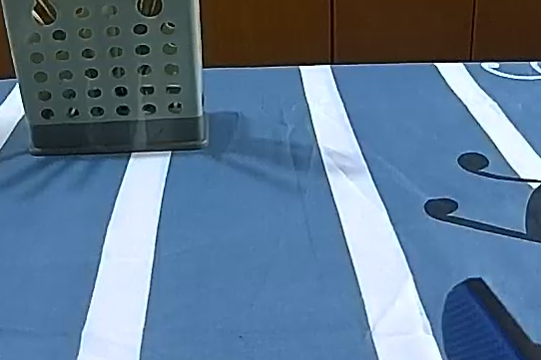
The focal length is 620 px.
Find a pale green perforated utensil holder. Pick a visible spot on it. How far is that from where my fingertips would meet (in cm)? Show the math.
Where the fingertips would meet: at (197, 289), depth: about 12.9 cm
Pale green perforated utensil holder: at (108, 79), depth: about 41.2 cm
Ahead = object depth - fingertip depth = 41.2 - 12.9 = 28.3 cm
Right of the fingertips: about -5.8 cm
Down from the fingertips: about -6.4 cm
Straight-line distance = sqrt(ahead^2 + right^2 + down^2) = sqrt(28.3^2 + (-5.8)^2 + (-6.4)^2) = 29.6 cm
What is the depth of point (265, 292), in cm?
29.0
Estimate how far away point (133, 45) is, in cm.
40.0
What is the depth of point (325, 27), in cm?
158.2
